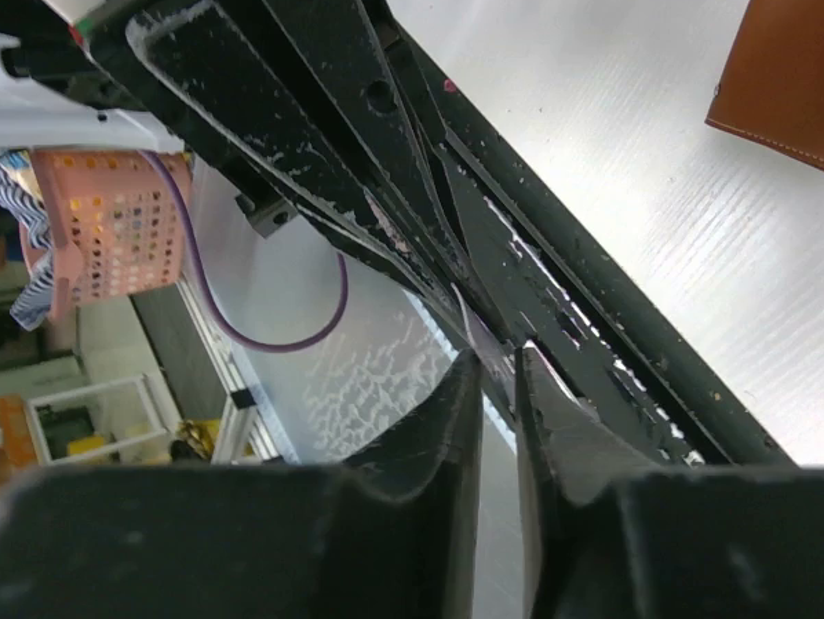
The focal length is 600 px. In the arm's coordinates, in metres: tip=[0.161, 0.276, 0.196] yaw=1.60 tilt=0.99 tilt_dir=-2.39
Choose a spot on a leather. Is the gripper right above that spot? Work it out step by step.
Leather: pixel (816, 101)
Going straight down, the gripper lands at: (783, 267)
Gap right in the picture ~ 0.012 m
Gap up in the picture ~ 0.073 m
Picture right, in the arm's axes = (cos(yaw), sin(yaw)) = (cos(1.60), sin(1.60)) = (-0.029, 1.000)
Picture up, in the arm's axes = (-sin(yaw), cos(yaw)) = (-1.000, -0.029)
Move = gap right * picture right + gap up * picture up = 0.012 * (-0.029, 1.000) + 0.073 * (-1.000, -0.029) = (-0.073, 0.010) m
Target = tip + move = (0.161, 0.276) + (-0.073, 0.010) = (0.088, 0.286) m
Distance to move = sqrt((-0.073)**2 + 0.010**2) = 0.074 m
Lined up (within 0.02 m)? 0.074 >= 0.02, so no
